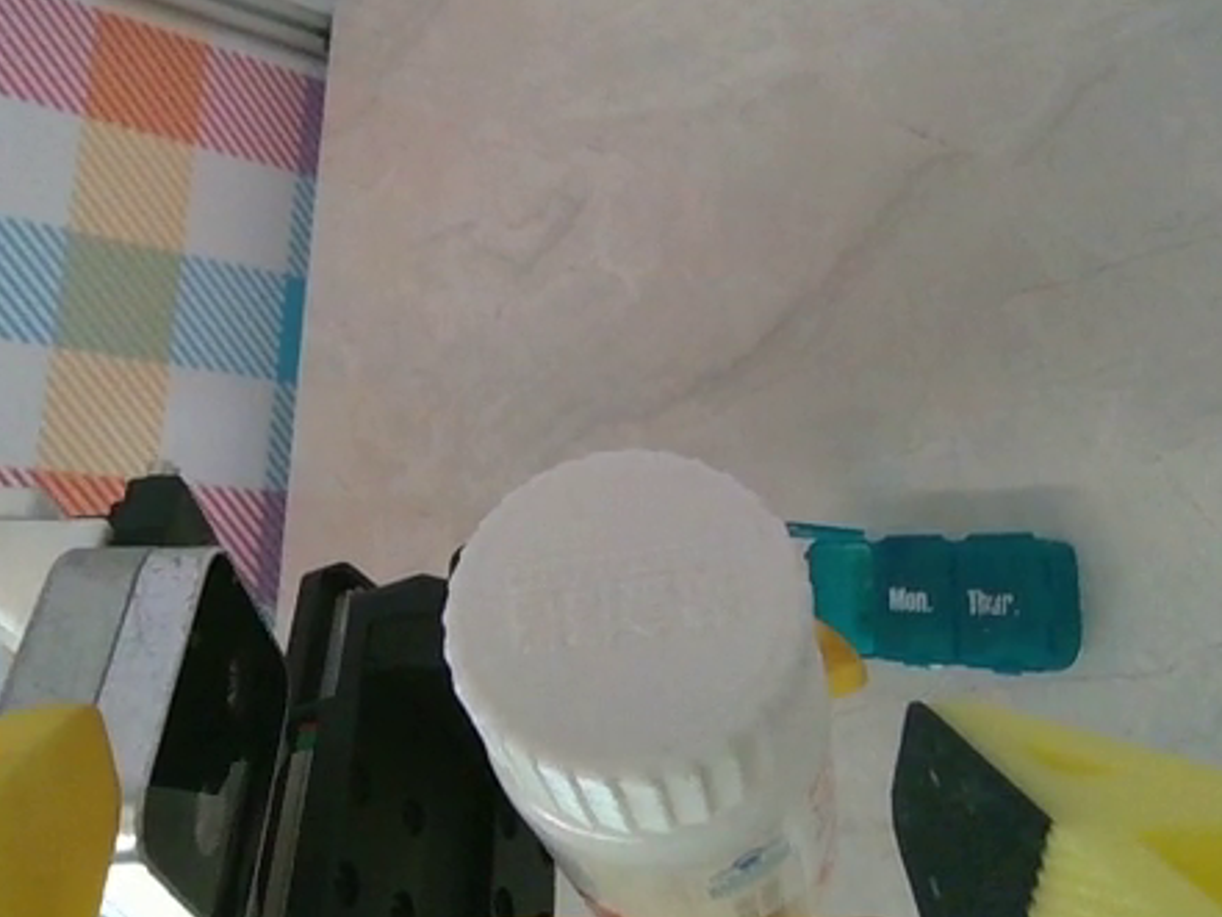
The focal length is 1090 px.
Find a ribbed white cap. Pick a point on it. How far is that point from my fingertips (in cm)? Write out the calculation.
Where the fingertips would meet: pixel (506, 757), depth ≈ 9.3 cm
Ribbed white cap: pixel (635, 635), depth ≈ 11.5 cm
Ahead = object depth - fingertip depth = 11.5 - 9.3 = 2.2 cm
Right of the fingertips ≈ 1.4 cm
Down from the fingertips ≈ -0.4 cm
Straight-line distance = √(ahead² + right² + down²) = √(2.2² + 1.4² + (-0.4)²) = 2.6 cm
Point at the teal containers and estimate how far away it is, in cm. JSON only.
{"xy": [949, 602], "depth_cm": 33.2}
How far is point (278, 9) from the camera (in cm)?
88.0
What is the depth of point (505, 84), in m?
0.632
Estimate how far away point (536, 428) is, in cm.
55.8
